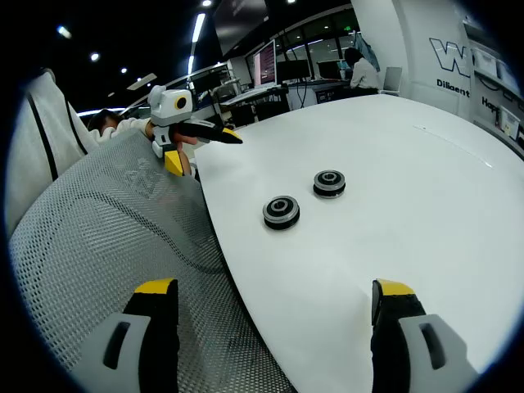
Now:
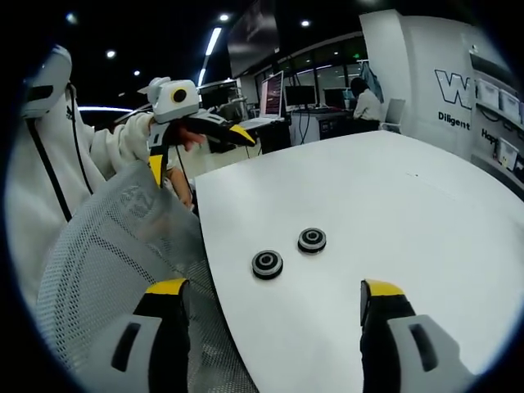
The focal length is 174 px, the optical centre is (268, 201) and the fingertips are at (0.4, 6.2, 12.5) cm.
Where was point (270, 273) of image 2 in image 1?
[284, 220]
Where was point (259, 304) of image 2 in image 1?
[273, 258]
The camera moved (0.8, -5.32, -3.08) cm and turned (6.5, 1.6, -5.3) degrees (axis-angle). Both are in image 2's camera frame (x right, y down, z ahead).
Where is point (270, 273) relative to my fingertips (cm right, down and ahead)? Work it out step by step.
Same point in image 1: (284, 220)
Lens distortion: too large to triangulate
Estimated depth ≈ 21.6 cm
Right of the camera ≈ 0.2 cm
Down from the camera ≈ 9.6 cm
Offset = (right, down, depth) − fingertips = (0.2, 9.6, 21.6) − (0.4, 6.2, 12.5) = (-0.2, 3.4, 9.1) cm
If I closed now, would that point be between the fingertips? no
